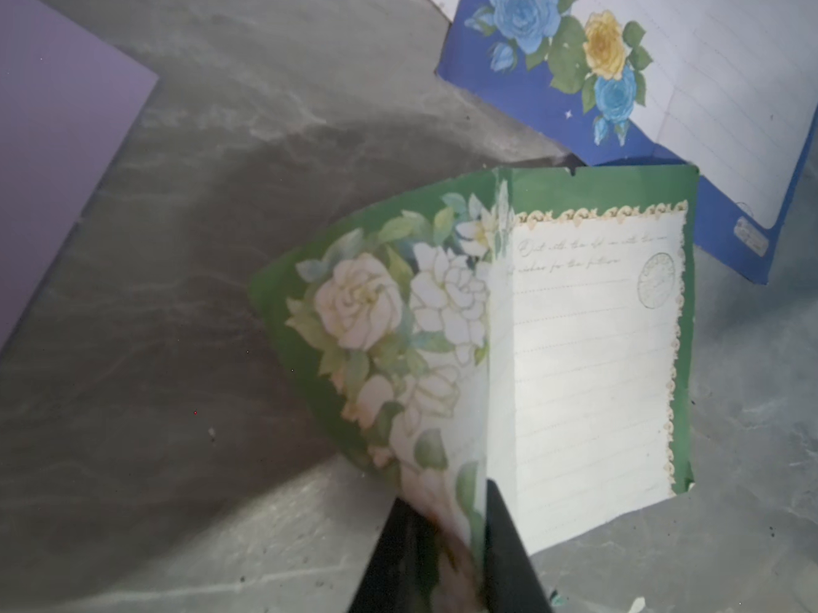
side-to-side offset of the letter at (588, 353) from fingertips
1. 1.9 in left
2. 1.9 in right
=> 2
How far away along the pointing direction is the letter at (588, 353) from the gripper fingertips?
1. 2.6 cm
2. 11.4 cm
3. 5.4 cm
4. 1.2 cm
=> 3
